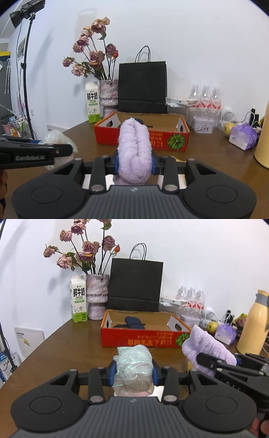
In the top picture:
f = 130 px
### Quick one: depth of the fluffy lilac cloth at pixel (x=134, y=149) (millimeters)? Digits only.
110

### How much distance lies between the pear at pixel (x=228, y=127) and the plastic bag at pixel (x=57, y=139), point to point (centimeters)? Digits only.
61

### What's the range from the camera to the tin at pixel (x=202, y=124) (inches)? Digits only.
21

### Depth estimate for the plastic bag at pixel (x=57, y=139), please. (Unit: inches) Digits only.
6

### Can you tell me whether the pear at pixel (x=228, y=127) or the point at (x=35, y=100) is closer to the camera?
pear at pixel (x=228, y=127)

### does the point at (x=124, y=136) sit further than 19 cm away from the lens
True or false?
false

